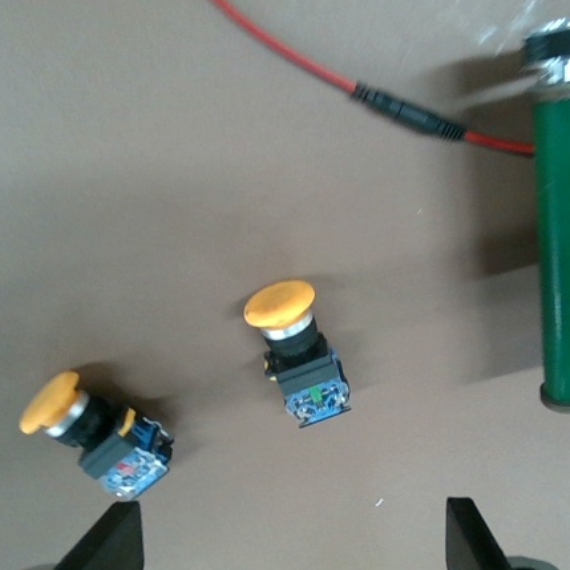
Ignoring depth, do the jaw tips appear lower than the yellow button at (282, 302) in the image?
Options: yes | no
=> yes
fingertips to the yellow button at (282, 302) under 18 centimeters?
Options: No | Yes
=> Yes
